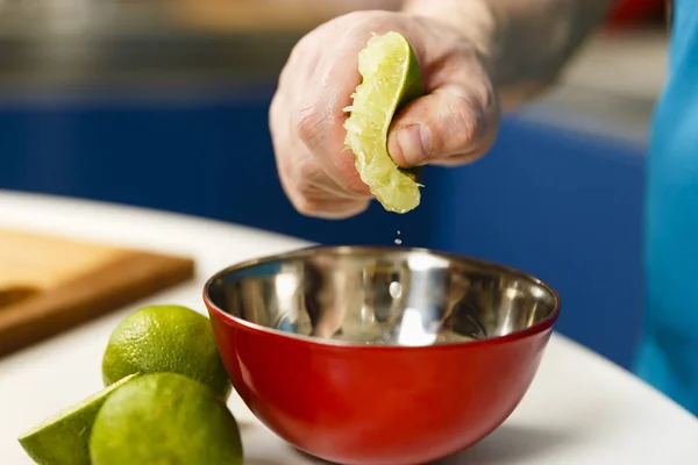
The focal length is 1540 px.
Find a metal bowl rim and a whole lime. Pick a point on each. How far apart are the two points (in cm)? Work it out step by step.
Metal bowl rim: pixel (380, 347), depth ≈ 55.4 cm
Whole lime: pixel (165, 347), depth ≈ 60.8 cm
Gap in the image plane ≈ 8.4 cm
Depth gap = 60.8 - 55.4 = 5.4 cm
Total distance = √(gap in the image plane² + depth gap²) = √(8.4² + 5.4²) = 10.0 cm
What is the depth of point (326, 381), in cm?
56.5
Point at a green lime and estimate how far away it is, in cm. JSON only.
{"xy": [377, 117], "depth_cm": 62.8}
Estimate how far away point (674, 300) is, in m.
0.831
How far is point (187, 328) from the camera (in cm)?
61.6
